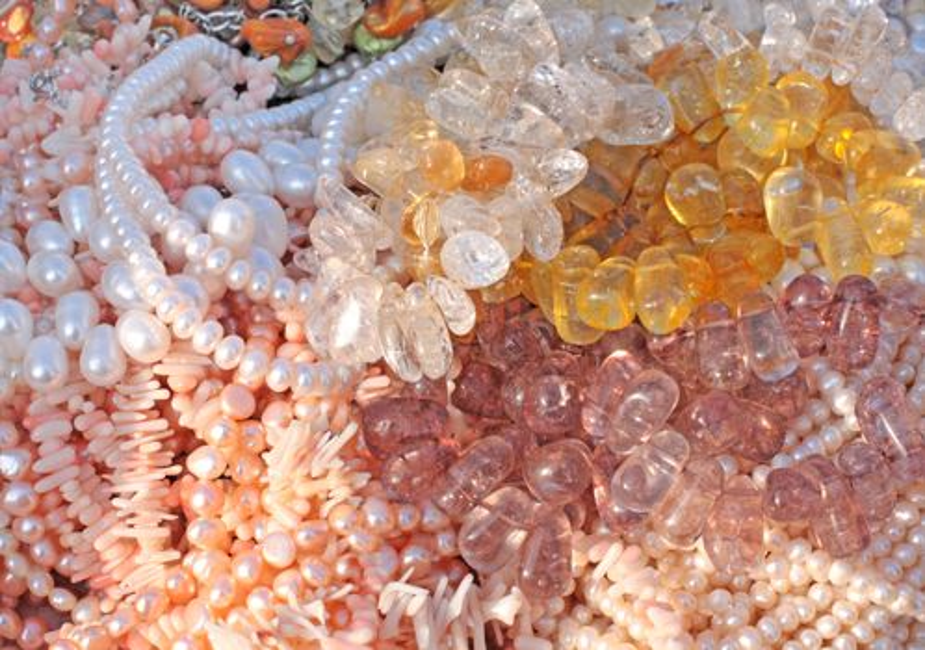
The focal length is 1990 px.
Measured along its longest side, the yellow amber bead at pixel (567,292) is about 1.7 cm.
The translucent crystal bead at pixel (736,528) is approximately 1.0 cm in width.
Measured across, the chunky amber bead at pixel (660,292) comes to 0.9 cm.
